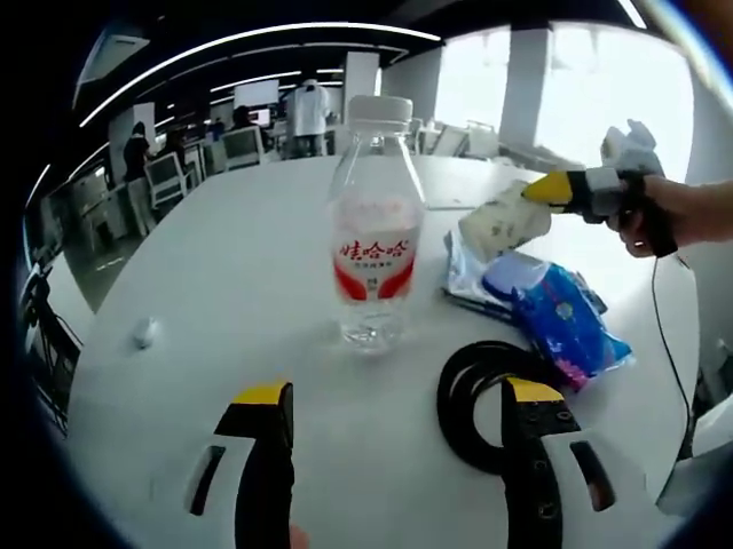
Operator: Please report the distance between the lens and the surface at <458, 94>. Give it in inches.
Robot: 117.4
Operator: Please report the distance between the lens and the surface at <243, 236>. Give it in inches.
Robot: 13.1
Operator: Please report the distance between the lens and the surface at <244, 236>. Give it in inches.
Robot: 13.1
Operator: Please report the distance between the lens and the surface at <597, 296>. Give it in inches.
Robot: 8.7
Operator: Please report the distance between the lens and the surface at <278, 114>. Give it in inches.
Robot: 98.8
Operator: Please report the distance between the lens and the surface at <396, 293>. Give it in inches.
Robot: 5.9
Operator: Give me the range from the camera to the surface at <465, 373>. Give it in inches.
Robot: 6.8
